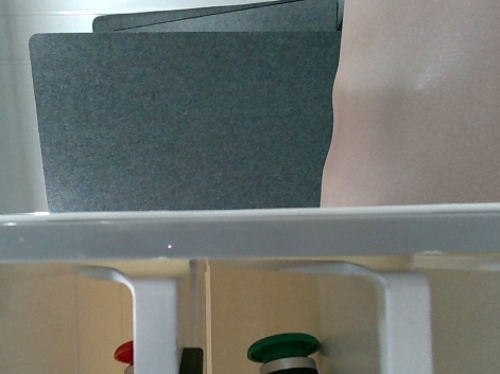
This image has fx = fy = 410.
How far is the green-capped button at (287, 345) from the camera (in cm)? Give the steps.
Real size ~ 3.7 cm
Edges: (248, 352), (319, 341)
Size in the image = sqrt((319 - 248)**2 + (352 - 341)**2) = 72 px
Distance from the camera = focal length * real size / size in the image = 410 * 3.7 / 72 = 21.1 cm
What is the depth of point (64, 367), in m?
0.187
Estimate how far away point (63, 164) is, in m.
2.571
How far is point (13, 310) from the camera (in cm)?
14.6
